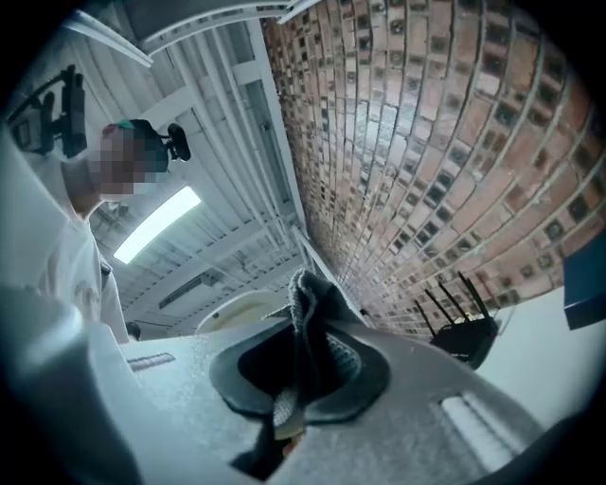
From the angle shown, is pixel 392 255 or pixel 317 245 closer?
pixel 392 255

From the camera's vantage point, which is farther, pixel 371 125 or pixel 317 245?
pixel 317 245

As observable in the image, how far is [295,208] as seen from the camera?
210.7 centimetres

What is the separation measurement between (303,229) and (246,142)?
1449 mm

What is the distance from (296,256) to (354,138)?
133.98 inches

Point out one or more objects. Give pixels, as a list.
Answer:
- pot [238, 310]
- cloth [308, 304]

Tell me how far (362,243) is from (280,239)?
1.880m

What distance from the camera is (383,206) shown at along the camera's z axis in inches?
23.16

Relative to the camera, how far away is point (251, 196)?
77.33 inches

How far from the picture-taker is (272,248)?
294.0 cm

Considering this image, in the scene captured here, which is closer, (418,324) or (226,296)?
(418,324)

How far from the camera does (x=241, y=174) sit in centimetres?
164.3

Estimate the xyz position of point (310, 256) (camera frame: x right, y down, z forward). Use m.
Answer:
(0.120, 0.253, 3.210)

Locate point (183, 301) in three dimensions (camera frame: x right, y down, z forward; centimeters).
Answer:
(-245.4, 114.5, 228.1)

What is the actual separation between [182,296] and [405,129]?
347.0 centimetres

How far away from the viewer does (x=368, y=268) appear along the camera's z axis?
40.52 inches

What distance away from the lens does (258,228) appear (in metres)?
2.134

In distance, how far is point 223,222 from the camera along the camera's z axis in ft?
6.584
